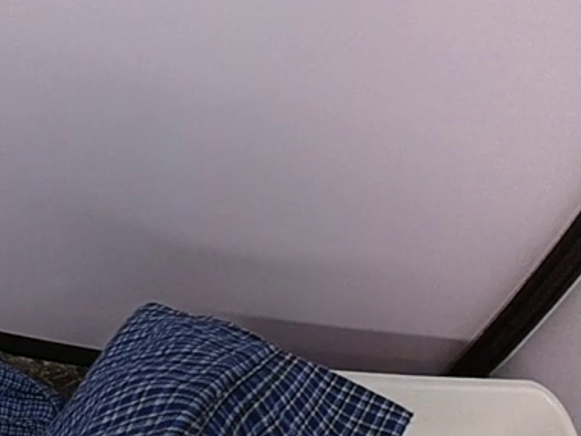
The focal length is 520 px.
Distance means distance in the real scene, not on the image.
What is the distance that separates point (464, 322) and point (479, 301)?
3.4cm

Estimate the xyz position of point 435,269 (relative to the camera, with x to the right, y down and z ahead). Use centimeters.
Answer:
(13.9, 4.7, 48.5)

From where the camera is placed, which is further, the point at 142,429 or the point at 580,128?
the point at 580,128

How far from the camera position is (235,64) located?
0.334 metres

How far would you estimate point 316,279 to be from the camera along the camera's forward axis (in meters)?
0.473

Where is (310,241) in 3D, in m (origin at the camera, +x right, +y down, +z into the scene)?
(0.017, 0.020, 0.442)

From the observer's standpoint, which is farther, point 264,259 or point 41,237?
point 264,259

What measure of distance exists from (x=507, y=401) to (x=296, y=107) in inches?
11.95

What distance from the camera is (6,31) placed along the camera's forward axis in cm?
28.9

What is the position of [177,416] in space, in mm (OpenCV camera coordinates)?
(-23, 42, 103)

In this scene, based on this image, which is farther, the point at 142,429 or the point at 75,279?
the point at 75,279

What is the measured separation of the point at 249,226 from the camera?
422mm

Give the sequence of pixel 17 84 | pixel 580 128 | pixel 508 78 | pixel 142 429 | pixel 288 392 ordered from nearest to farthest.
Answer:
pixel 142 429 < pixel 288 392 < pixel 17 84 < pixel 508 78 < pixel 580 128

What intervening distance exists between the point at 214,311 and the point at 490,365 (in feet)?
1.074

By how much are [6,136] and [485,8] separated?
35.3 cm

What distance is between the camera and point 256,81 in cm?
34.5

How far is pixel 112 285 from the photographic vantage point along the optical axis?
44.3cm

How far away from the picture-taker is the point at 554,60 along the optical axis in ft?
1.181

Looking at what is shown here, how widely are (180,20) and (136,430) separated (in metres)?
0.272

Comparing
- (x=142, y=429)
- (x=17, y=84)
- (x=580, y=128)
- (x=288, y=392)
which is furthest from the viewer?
(x=580, y=128)

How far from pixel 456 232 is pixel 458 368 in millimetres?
218

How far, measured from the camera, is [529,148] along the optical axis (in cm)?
41.1

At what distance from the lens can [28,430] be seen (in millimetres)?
364
